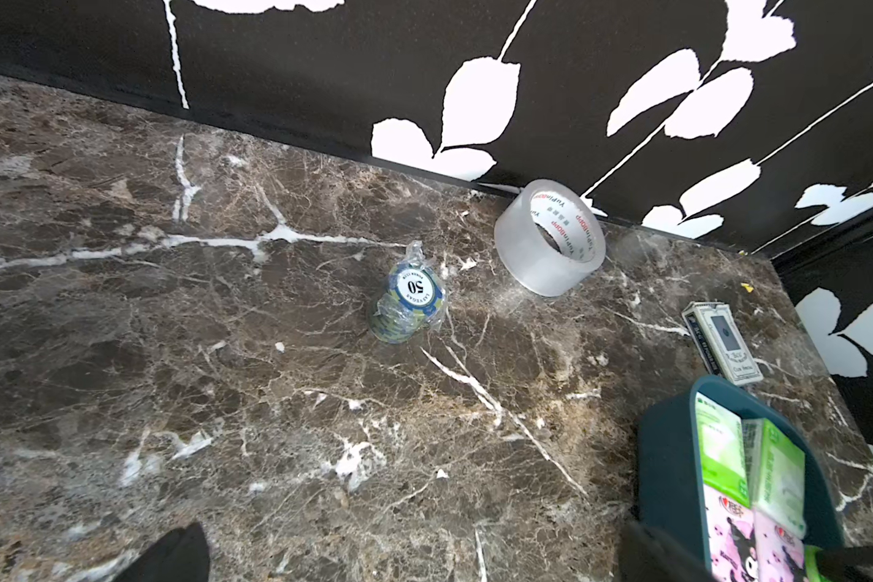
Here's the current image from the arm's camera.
Q: Suppose the pink Kuromi pack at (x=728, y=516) slid a tiny bit right within the picture. Would its on-screen distance from the translucent grey tape roll grow?
A: Yes
Q: Would moving the gripper leftward in the image take it from the pink Kuromi pack toward the translucent grey tape roll?
A: Yes
